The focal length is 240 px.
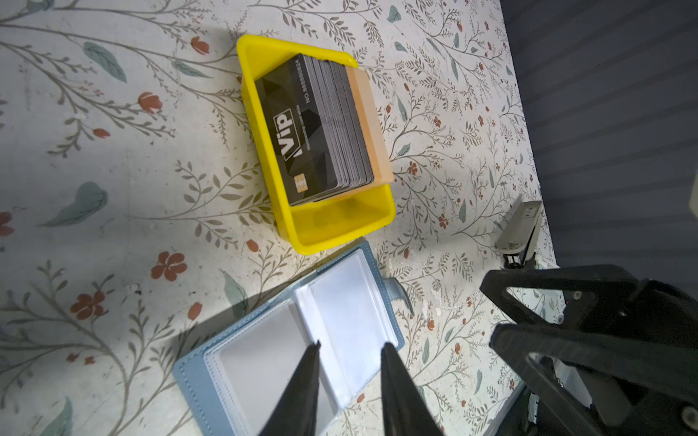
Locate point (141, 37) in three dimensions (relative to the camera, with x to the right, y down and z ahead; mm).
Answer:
(-127, -104, 150)

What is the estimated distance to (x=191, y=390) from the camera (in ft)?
0.448

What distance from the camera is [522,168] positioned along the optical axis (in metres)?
0.483

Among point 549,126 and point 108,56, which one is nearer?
point 108,56

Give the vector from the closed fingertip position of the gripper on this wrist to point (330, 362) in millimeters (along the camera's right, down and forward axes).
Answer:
(-13, 50, 87)

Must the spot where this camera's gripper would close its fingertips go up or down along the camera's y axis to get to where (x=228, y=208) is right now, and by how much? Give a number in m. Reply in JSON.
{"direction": "up", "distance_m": 0.056}

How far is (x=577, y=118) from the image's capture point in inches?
19.67

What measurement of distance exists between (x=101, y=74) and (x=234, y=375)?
180 millimetres

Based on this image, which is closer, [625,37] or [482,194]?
[482,194]

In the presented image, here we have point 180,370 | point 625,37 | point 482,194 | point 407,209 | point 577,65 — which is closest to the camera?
point 180,370

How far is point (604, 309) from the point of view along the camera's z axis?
14.1cm

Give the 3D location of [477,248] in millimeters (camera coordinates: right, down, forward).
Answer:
(183, 40, 346)

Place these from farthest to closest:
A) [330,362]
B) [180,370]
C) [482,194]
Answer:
[482,194] > [330,362] > [180,370]

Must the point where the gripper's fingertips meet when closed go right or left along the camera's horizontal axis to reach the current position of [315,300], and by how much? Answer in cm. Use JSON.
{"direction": "left", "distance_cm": 2.4}

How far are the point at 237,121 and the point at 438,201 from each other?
23.8cm

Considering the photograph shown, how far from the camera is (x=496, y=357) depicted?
337 mm

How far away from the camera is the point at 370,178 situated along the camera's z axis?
0.182 m

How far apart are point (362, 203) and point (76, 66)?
19.2cm

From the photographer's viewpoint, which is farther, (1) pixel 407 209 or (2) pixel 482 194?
(2) pixel 482 194

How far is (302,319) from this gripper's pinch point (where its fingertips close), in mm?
90

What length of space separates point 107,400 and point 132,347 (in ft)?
0.077

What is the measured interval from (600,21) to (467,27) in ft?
0.889

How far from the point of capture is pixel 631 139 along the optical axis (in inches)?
17.61

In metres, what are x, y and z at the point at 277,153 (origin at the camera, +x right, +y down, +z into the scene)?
(-0.050, -0.043, 0.174)

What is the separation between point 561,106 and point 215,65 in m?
0.656

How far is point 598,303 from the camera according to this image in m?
0.140

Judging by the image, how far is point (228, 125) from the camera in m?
0.174
